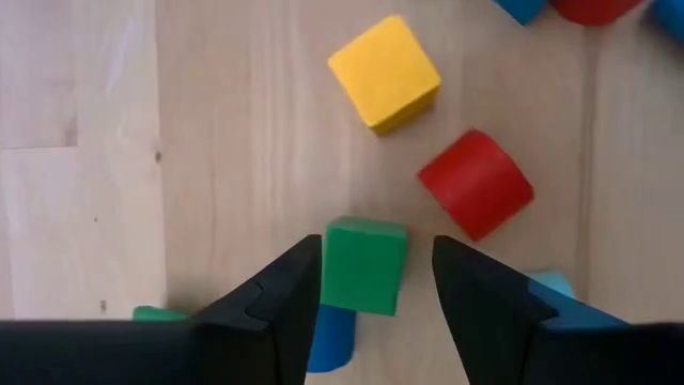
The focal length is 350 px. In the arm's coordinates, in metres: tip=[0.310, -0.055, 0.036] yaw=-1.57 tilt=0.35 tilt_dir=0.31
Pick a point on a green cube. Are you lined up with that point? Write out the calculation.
Green cube: pixel (363, 265)
Spot straight below the gripper: (377, 249)
Gap right in the image ~ -0.005 m
Gap up in the image ~ -0.006 m
Image right, in the arm's axes = (cos(yaw), sin(yaw)) = (cos(-1.57), sin(-1.57)) = (0.001, -1.000)
Image up, in the arm's axes = (-sin(yaw), cos(yaw)) = (1.000, 0.001)
Move = gap right * image right + gap up * image up = -0.005 * (0.001, -1.000) + (-0.006) * (1.000, 0.001) = (-0.006, 0.005) m
Goal = tip + move = (0.310, -0.055) + (-0.006, 0.005) = (0.304, -0.050) m
Distance to move = sqrt((-0.006)**2 + 0.005**2) = 0.008 m
Lined up (within 0.02 m)? 0.008 < 0.02, so yes
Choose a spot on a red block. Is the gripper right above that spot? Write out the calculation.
Red block: pixel (477, 184)
Spot straight below the gripper: (377, 249)
Gap right in the image ~ 0.037 m
Gap up in the image ~ 0.023 m
Image right, in the arm's axes = (cos(yaw), sin(yaw)) = (cos(-1.57), sin(-1.57)) = (0.001, -1.000)
Image up, in the arm's axes = (-sin(yaw), cos(yaw)) = (1.000, 0.001)
Move = gap right * image right + gap up * image up = 0.037 * (0.001, -1.000) + 0.023 * (1.000, 0.001) = (0.023, -0.037) m
Goal = tip + move = (0.310, -0.055) + (0.023, -0.037) = (0.333, -0.092) m
Distance to move = sqrt(0.023**2 + (-0.037)**2) = 0.044 m
Lined up (within 0.02 m)? 0.044 >= 0.02, so no
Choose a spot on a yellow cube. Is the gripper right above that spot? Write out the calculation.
Yellow cube: pixel (386, 73)
Spot straight below the gripper: (377, 249)
Gap right in the image ~ 0.004 m
Gap up in the image ~ 0.061 m
Image right, in the arm's axes = (cos(yaw), sin(yaw)) = (cos(-1.57), sin(-1.57)) = (0.001, -1.000)
Image up, in the arm's axes = (-sin(yaw), cos(yaw)) = (1.000, 0.001)
Move = gap right * image right + gap up * image up = 0.004 * (0.001, -1.000) + 0.061 * (1.000, 0.001) = (0.061, -0.004) m
Goal = tip + move = (0.310, -0.055) + (0.061, -0.004) = (0.371, -0.059) m
Distance to move = sqrt(0.061**2 + (-0.004)**2) = 0.061 m
Lined up (within 0.02 m)? 0.061 >= 0.02, so no
